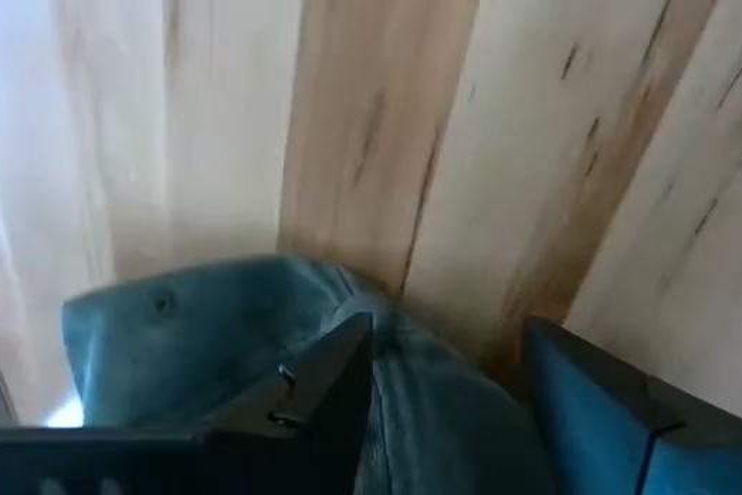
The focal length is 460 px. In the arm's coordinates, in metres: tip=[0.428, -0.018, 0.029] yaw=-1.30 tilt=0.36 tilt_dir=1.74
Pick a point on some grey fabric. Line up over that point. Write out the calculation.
Grey fabric: pixel (426, 412)
Going straight down, the gripper lands at: (474, 311)
Error right in the image ≈ -0.006 m
Error up in the image ≈ -0.017 m
Image right, in the arm's axes = (cos(yaw), sin(yaw)) = (cos(-1.30), sin(-1.30)) = (0.267, -0.964)
Image up, in the arm's axes = (-sin(yaw), cos(yaw)) = (0.964, 0.267)
Move = error right × image right + error up × image up = -0.006 × (0.267, -0.964) + (-0.017) × (0.964, 0.267) = (-0.018, 0.001) m
Goal = tip + move = (0.428, -0.018) + (-0.018, 0.001) = (0.410, -0.017) m
Distance to move = √((-0.018)² + 0.001²) = 0.018 m
Lined up before the move (within 0.02 m)? 0.018 < 0.02, so yes
